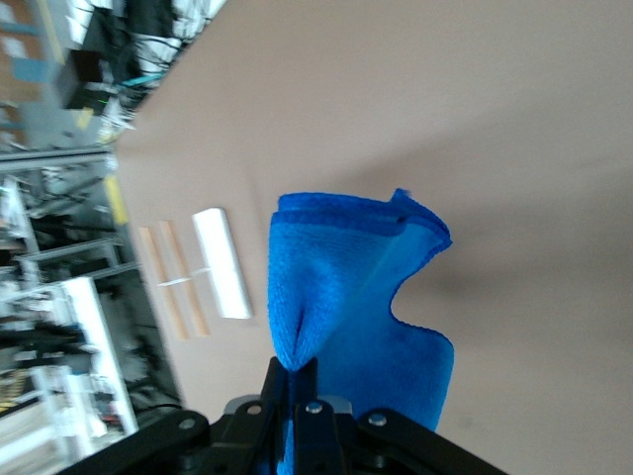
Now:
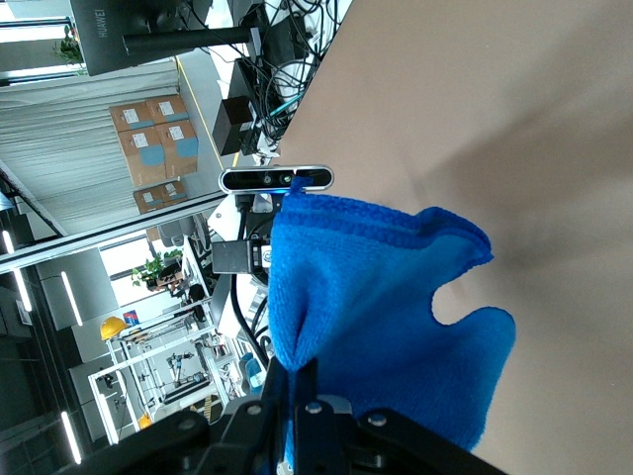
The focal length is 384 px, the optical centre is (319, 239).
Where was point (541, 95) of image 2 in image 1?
[354, 160]
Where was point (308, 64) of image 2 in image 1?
[172, 47]
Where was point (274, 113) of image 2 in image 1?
[130, 83]
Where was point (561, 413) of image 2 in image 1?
hidden
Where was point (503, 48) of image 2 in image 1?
[334, 110]
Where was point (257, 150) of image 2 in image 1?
[106, 115]
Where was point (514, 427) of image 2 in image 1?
hidden
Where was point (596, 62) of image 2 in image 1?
[391, 150]
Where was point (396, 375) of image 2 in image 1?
moved
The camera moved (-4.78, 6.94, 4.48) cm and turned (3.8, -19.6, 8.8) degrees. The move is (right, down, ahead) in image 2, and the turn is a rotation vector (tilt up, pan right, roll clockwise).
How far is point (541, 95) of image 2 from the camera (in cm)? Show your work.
Match in image 1: (354, 160)
Lens distortion: small
With the camera's turn undone = (354, 160) rotated by (-3.8, 19.6, -8.8) degrees = (482, 165)
Shift in y = 165 - 95 = 70 px
Pixels from centre = 165 - 239 = -74 px
Depth = (focal length * move down - pixels from centre * move ahead) / shift = (384 * 6.94 - (-74) * 4.48) / 70 = (2664.96 - (-331.52)) / 70 = 2996.48 / 70 = 42.8 cm
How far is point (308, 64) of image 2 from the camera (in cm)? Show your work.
Match in image 1: (172, 47)
Lens distortion: small
With the camera's turn undone = (172, 47) rotated by (-3.8, 19.6, -8.8) degrees = (289, 103)
Shift in y = 103 - 64 = 39 px
Pixels from centre = 103 - 239 = -136 px
Depth = (focal length * move down - pixels from centre * move ahead) / shift = (384 * 6.94 - (-136) * 4.48) / 39 = (2664.96 - (-609.28)) / 39 = 3274.24 / 39 = 84.0 cm
